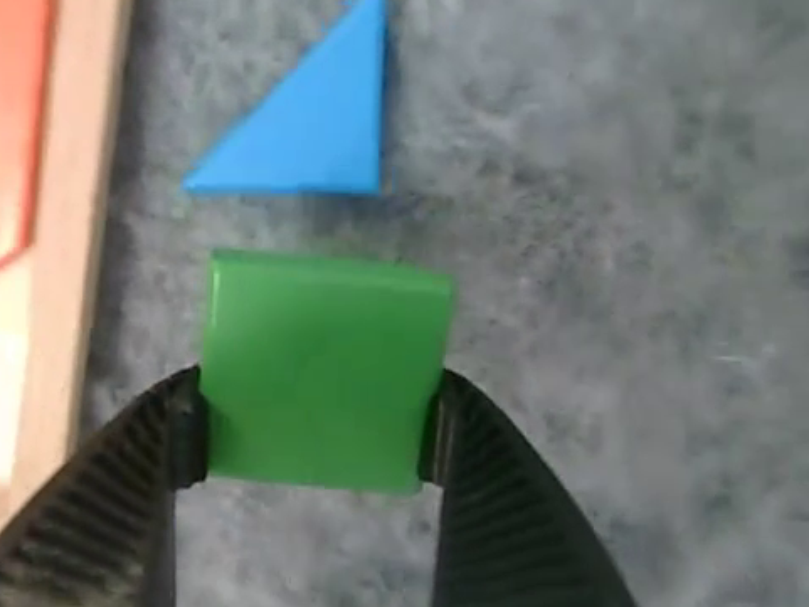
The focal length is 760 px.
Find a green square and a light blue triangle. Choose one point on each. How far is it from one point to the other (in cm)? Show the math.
Green square: pixel (322, 372), depth: about 11.5 cm
Light blue triangle: pixel (311, 113), depth: about 12.8 cm
Offset across the image: about 4.2 cm
Depth offset = 12.8 - 11.5 = 1.3 cm
Total distance = sqrt(offset across the image^2 + depth offset^2) = sqrt(4.2^2 + 1.3^2) = 4.4 cm
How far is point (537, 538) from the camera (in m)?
0.088
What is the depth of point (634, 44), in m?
0.132
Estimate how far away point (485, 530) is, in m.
0.090
